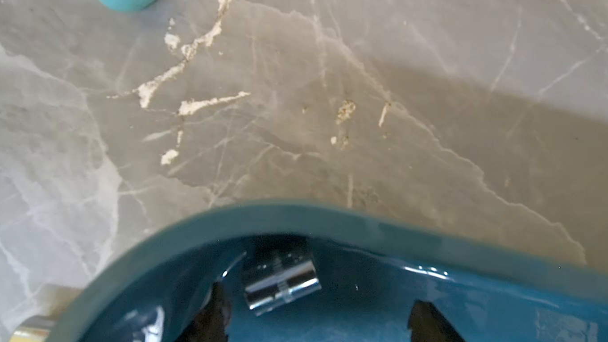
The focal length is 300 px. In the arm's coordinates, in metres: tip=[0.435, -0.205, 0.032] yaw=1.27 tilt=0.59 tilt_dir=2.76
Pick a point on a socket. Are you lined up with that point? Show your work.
Socket: pixel (280, 283)
Where the gripper would land: (311, 296)
Gap right in the picture: about -0.011 m
Gap up in the picture: about 0.008 m
Picture right, in the arm's axes = (cos(yaw), sin(yaw)) = (cos(1.27), sin(1.27)) = (0.296, 0.955)
Picture up, in the arm's axes = (-sin(yaw), cos(yaw)) = (-0.955, 0.296)
Move = gap right * picture right + gap up * picture up = -0.011 * (0.296, 0.955) + 0.008 * (-0.955, 0.296) = (-0.011, -0.008) m
New position = tip + move = (0.435, -0.205) + (-0.011, -0.008) = (0.424, -0.213) m
Distance to move = sqrt((-0.011)^2 + (-0.008)^2) = 0.014 m
Lined up (within 0.02 m)? 0.014 < 0.02, so yes
